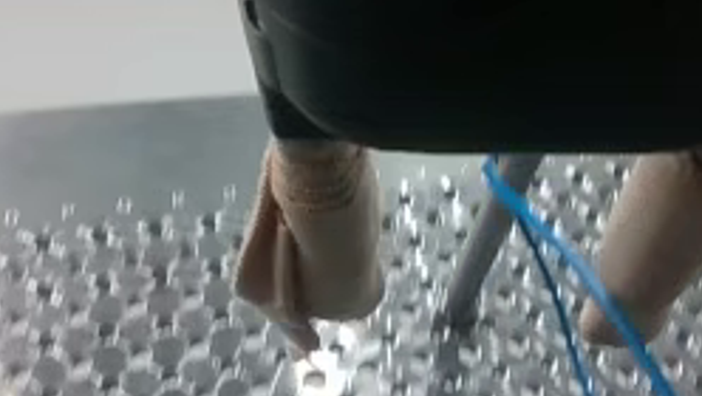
Camera-to-spot at pixel [533, 304] range?
1: 0.19 m
2: 0.11 m
3: 0.60 m
4: 0.34 m
4
depth check: the spot at pixel [462, 162] beyond the spot at pixel [35, 352]?
1: Yes
2: No
1
i need the depth for the spot at pixel [128, 289]
1: 0.33 m
2: 0.63 m
3: 1.23 m
1
